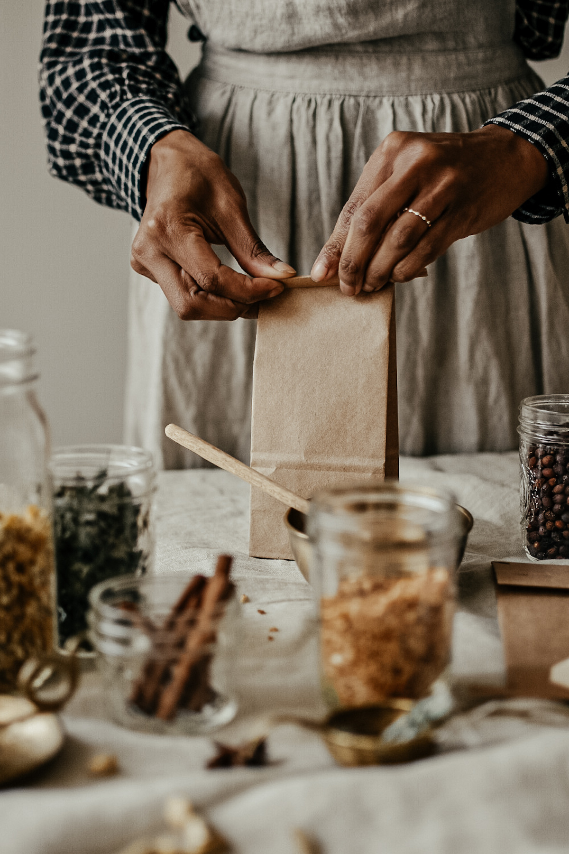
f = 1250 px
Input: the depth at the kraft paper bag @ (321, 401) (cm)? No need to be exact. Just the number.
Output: 92
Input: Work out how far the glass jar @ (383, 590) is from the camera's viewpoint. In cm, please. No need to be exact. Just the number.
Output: 64
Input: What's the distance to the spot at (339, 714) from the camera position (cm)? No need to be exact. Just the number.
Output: 63
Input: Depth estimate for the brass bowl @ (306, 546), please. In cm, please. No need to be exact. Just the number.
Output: 78
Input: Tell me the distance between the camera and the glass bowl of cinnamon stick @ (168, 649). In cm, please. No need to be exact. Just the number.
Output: 63
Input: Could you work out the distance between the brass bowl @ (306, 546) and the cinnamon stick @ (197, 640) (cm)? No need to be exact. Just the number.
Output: 16
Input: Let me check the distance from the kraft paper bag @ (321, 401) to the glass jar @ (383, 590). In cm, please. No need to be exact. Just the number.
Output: 30
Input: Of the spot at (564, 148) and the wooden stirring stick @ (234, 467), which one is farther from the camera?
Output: spot at (564, 148)
